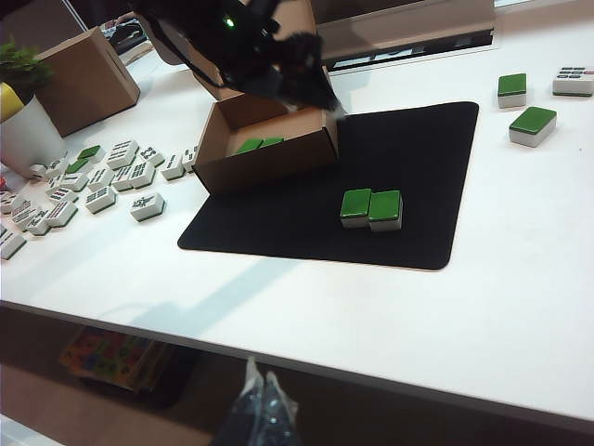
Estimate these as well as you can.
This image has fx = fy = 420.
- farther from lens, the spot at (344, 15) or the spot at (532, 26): The spot at (344, 15).
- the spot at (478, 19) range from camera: 28.5 inches.
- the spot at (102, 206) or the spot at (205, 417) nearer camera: The spot at (102, 206).
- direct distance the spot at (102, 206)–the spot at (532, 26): 29.8 inches.
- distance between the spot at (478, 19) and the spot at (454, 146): 13.3 inches.
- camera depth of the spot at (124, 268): 23.2 inches.
